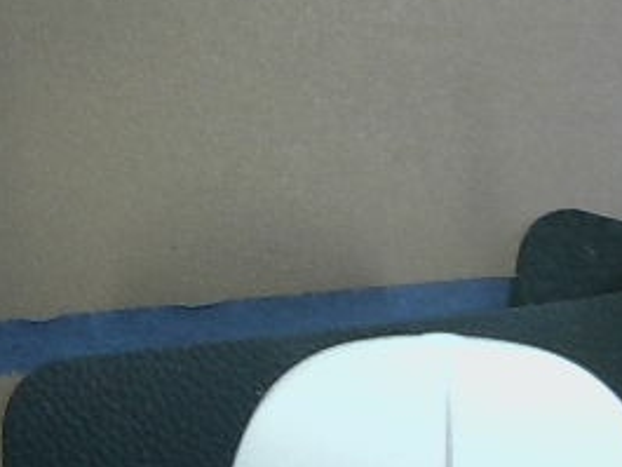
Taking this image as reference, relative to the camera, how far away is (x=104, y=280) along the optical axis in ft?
0.674

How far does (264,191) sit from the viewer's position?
0.213 metres

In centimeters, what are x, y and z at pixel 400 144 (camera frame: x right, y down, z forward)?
(1.8, -1.8, 21.9)

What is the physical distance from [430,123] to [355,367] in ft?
0.263

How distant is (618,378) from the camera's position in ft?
0.657

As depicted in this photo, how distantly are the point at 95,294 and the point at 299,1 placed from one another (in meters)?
0.073

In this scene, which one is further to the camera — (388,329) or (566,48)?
(566,48)

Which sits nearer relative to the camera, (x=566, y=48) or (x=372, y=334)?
(x=372, y=334)

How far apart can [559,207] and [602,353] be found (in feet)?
0.105

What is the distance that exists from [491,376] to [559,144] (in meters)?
0.084

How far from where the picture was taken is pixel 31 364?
20.1 cm

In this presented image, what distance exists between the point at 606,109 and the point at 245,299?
3.36 inches

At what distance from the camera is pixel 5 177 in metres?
0.209

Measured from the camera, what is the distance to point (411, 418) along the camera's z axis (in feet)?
0.486

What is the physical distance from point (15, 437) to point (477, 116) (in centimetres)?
10.8

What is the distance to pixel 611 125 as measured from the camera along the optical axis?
224 millimetres

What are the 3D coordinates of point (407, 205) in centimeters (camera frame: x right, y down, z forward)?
(1.9, -0.6, 21.5)

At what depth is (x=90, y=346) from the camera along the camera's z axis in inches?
7.97

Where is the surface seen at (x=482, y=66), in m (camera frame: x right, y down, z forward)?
(0.036, -0.035, 0.225)

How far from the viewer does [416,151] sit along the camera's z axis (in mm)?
218
